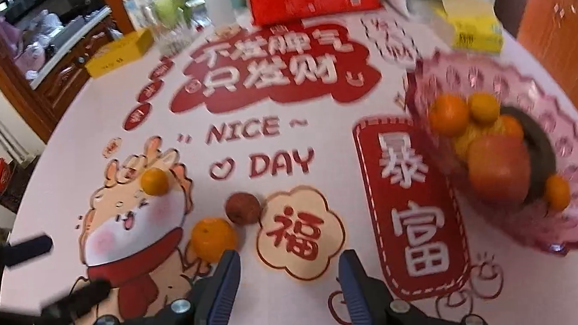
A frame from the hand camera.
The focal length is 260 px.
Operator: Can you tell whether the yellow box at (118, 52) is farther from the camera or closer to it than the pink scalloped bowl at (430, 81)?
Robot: farther
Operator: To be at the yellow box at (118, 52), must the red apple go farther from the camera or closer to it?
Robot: farther
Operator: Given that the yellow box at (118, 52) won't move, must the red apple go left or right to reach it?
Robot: left
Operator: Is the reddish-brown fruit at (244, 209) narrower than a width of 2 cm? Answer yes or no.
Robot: no
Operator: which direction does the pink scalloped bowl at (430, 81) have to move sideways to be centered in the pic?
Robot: left
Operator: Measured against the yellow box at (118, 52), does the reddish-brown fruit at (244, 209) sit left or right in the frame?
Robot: right
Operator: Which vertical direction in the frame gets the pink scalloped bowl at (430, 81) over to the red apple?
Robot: down
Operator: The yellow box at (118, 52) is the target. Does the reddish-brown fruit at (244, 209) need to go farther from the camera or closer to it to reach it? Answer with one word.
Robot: farther
